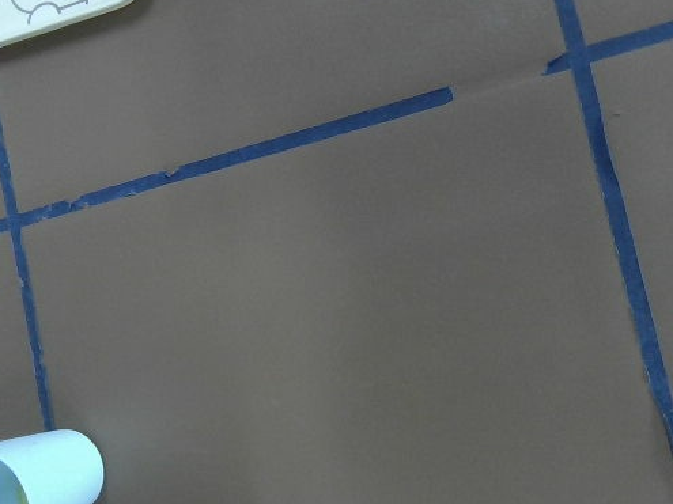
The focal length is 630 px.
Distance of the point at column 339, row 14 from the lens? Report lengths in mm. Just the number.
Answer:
392
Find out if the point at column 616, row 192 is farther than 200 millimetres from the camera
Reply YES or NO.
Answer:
YES
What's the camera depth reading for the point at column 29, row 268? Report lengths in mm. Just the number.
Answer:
452
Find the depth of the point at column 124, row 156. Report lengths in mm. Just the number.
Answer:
432
